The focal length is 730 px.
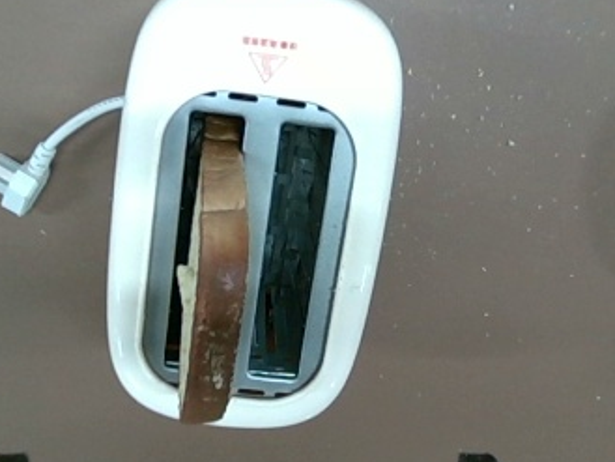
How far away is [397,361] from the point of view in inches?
21.61

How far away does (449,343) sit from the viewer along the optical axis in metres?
0.55

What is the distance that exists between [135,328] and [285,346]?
7.5cm

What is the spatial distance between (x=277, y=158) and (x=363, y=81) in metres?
0.05

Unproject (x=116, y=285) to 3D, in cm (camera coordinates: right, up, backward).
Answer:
(-9.1, -2.6, -34.6)

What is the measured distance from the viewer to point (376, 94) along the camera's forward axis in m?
0.32

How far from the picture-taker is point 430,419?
0.57m

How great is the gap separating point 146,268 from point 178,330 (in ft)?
0.13

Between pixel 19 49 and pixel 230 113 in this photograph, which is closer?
pixel 230 113

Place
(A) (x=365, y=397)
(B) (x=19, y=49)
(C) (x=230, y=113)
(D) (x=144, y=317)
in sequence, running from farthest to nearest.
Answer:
(A) (x=365, y=397), (B) (x=19, y=49), (D) (x=144, y=317), (C) (x=230, y=113)

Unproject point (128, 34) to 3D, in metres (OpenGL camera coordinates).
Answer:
(-0.116, 0.127, -0.460)

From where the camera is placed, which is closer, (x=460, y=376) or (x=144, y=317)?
(x=144, y=317)

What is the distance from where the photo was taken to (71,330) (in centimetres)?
52.1

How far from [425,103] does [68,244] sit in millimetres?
264

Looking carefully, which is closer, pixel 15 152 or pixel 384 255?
pixel 15 152

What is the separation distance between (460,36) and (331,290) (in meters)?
0.22

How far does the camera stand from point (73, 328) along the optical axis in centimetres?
52.1

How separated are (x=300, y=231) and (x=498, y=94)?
0.21 m

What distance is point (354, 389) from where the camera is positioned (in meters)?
0.55

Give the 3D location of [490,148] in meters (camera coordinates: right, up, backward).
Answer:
(0.127, 0.057, -0.503)

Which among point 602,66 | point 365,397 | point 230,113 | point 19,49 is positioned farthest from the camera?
point 365,397

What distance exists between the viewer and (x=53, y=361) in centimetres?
52.8

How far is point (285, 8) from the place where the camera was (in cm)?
31.1
